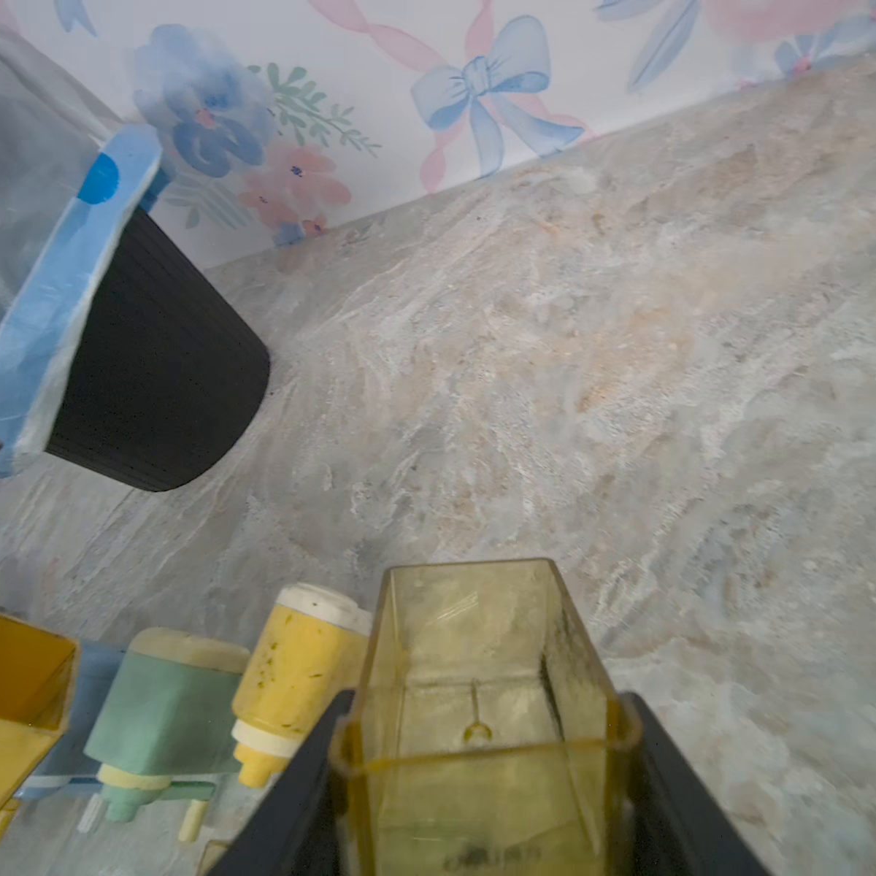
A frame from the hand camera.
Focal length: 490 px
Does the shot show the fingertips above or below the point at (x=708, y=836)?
above
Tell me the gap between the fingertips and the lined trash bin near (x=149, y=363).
414 millimeters
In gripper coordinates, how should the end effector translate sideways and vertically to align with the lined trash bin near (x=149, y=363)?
left: 278 millimeters / down: 35 millimeters
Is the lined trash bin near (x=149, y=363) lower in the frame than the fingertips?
no
